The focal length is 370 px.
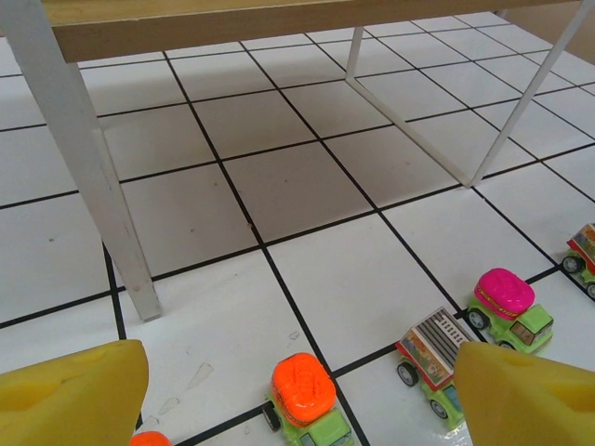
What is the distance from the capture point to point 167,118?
1.163 feet

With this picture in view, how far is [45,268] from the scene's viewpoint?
0.233 metres

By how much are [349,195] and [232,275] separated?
0.397 ft

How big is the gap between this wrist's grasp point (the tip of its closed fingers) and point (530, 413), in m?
0.050

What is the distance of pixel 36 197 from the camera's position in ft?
0.893

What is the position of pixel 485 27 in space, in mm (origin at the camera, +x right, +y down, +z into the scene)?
(149, -155, 285)

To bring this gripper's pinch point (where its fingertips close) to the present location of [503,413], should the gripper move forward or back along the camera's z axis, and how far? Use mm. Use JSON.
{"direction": "back", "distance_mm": 21}

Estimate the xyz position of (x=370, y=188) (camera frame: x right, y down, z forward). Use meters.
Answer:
(0.064, -0.032, 0.315)

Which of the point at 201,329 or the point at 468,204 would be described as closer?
the point at 201,329

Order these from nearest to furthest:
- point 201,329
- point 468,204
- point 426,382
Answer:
1. point 426,382
2. point 201,329
3. point 468,204

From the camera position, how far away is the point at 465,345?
9.0 cm

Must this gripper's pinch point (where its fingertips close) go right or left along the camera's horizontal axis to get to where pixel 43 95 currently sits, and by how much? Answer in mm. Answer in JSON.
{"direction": "left", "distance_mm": 80}

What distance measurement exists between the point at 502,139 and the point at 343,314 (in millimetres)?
193

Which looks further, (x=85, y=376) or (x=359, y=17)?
(x=359, y=17)

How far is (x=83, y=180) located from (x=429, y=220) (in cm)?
24.6

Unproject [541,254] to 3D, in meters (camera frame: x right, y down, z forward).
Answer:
(0.190, 0.022, 0.282)

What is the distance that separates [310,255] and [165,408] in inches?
5.06

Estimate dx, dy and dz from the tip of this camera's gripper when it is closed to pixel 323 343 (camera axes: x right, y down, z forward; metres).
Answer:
(0.015, 0.036, 0.125)

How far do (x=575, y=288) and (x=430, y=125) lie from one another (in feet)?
0.624

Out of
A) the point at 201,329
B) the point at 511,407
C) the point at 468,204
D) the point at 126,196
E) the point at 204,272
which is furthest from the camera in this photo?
the point at 468,204

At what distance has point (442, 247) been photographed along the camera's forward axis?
0.278 meters

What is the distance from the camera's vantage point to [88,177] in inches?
5.48

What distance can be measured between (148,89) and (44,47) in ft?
1.005

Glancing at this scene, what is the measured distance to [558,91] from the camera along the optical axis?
478mm

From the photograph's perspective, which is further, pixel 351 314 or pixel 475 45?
pixel 475 45

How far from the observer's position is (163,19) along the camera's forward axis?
0.117 m

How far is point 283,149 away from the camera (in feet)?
1.113
